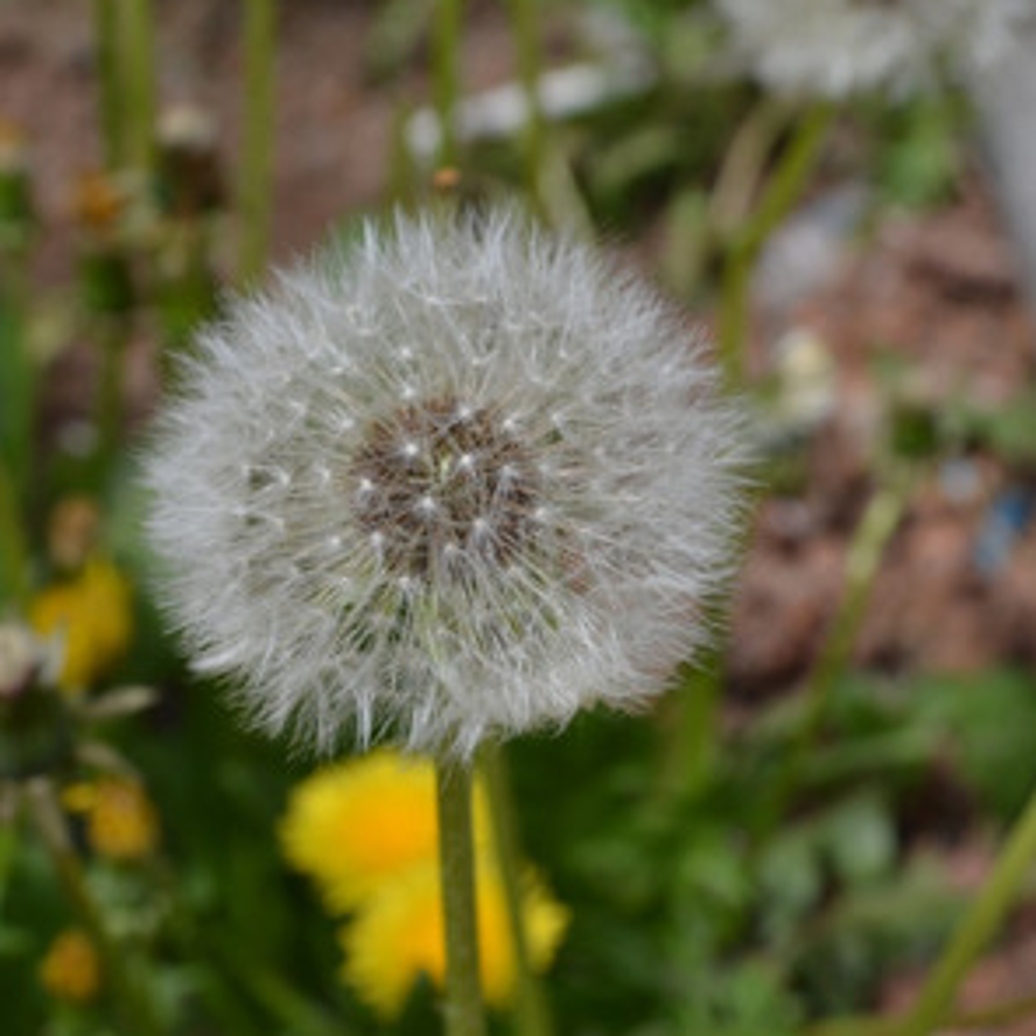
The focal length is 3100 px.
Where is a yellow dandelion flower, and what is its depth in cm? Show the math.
Position in the image: (421, 939)
Endpoints: (348, 953), (565, 918)
Size in the image = √((565 - 348)² + (953 - 918)²) = 220 px
Physical size ≈ 2.8 cm
Depth = focal length · physical size / size in the image = 3100 · 2.8 / 220 = 39.5 cm
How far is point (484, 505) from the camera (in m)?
0.283
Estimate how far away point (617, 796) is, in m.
0.435
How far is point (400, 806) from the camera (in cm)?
40.4
